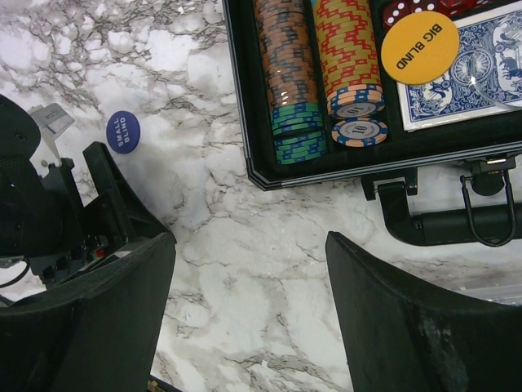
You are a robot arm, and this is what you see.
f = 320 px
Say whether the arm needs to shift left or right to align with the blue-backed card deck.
right
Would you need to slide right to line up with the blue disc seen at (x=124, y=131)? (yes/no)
no
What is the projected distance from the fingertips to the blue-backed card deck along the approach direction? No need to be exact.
125 millimeters
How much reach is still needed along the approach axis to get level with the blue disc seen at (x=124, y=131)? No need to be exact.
204 millimeters
